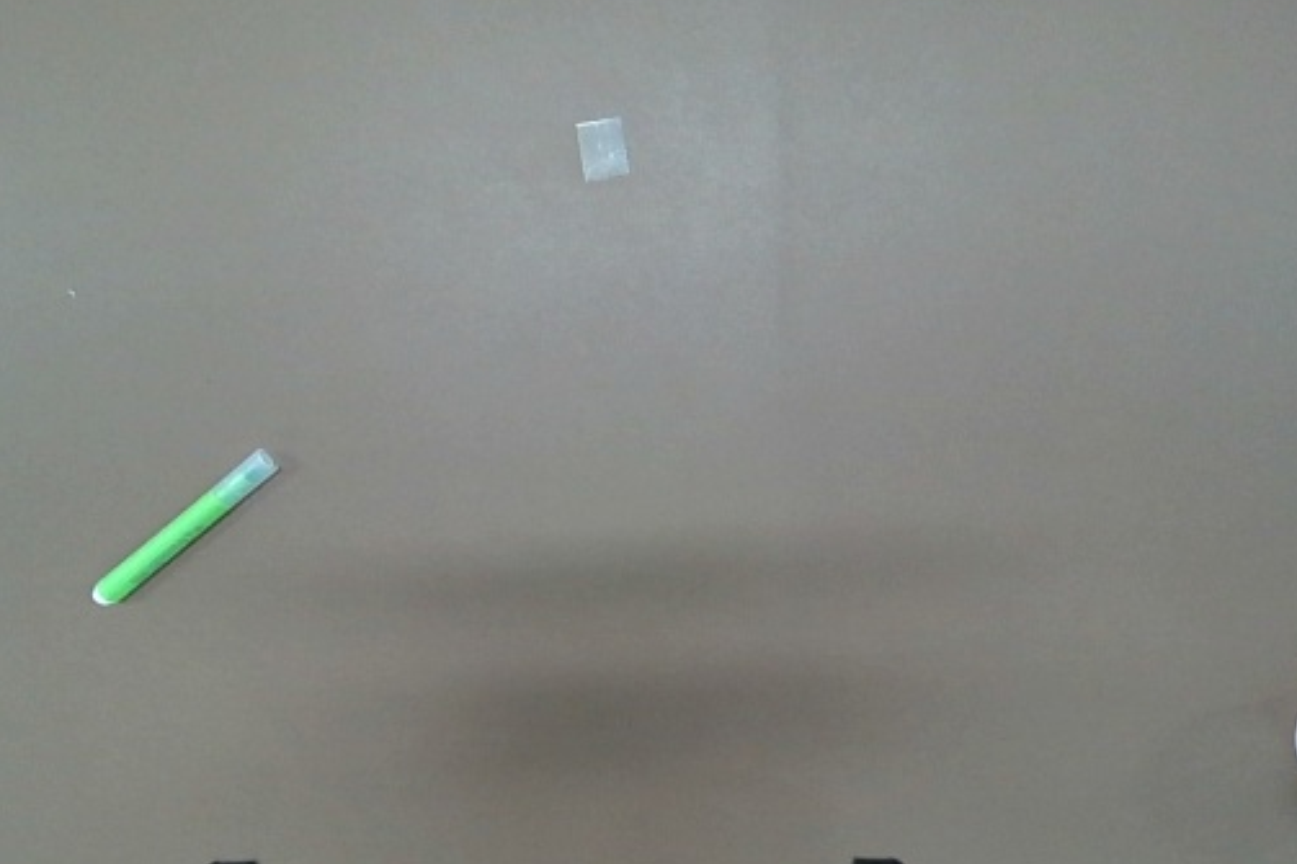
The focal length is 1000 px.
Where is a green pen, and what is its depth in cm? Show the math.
Location: (181, 532)
Edge pixels: (97, 602), (272, 457)
Apparent size = √((272 - 97)² + (602 - 457)²) = 227 px
Real size ≈ 13.4 cm
Distance = focal length · real size / apparent size = 1000 · 13.4 / 227 = 59.0 cm
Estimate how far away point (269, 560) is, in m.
0.571
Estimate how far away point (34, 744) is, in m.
0.596
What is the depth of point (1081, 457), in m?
0.540
